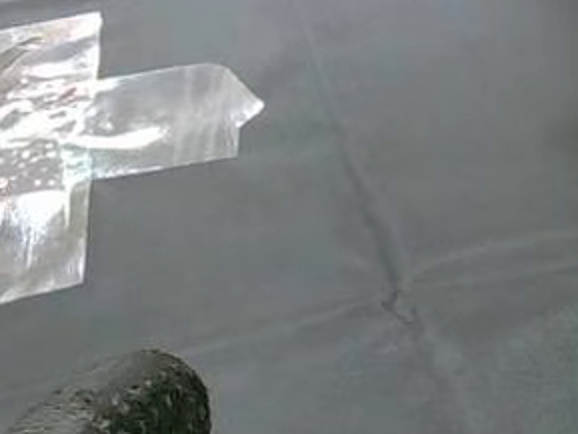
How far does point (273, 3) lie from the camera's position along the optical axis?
346mm

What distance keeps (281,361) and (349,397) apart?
0.022 meters

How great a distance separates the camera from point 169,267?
24.5cm

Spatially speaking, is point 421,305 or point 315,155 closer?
point 421,305

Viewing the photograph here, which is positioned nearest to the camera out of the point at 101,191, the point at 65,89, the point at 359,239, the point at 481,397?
the point at 481,397

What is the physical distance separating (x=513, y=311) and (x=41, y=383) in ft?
0.416

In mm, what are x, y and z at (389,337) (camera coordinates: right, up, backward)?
(27, -31, -210)

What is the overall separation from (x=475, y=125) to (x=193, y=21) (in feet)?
0.441

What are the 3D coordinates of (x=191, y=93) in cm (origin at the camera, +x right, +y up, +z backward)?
(-3.4, 4.4, -30.9)

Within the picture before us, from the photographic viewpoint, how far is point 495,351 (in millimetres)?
201

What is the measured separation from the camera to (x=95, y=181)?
282 mm

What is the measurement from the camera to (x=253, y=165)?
0.895 ft

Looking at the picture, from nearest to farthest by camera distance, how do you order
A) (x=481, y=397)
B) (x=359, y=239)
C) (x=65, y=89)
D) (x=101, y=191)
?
(x=481, y=397) → (x=359, y=239) → (x=101, y=191) → (x=65, y=89)

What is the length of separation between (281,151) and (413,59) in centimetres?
6.5

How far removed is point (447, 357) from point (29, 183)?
0.158 m

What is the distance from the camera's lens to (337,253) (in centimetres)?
23.6

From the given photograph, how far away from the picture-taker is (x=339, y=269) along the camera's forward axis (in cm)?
23.2

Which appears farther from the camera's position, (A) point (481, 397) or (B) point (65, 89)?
(B) point (65, 89)

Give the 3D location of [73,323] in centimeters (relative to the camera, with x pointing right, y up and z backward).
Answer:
(-6.0, -3.0, -23.7)

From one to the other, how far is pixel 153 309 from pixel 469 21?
168 mm

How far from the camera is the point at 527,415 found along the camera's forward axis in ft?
0.610

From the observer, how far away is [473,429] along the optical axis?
186 millimetres

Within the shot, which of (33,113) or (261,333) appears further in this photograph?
(33,113)
